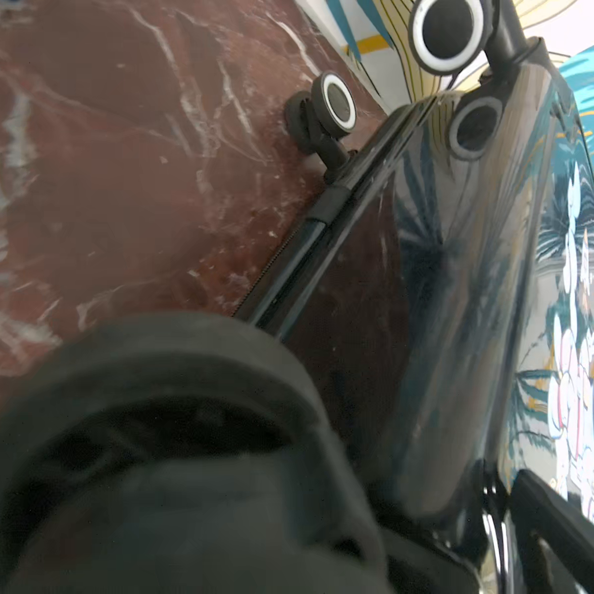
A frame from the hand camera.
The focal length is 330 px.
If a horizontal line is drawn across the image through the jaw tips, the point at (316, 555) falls below it.
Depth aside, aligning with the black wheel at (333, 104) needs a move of 0.4 inches to the left and 3.8 inches up.
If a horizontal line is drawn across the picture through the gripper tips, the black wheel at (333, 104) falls above it.
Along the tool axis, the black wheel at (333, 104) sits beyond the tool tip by 11.7 inches.
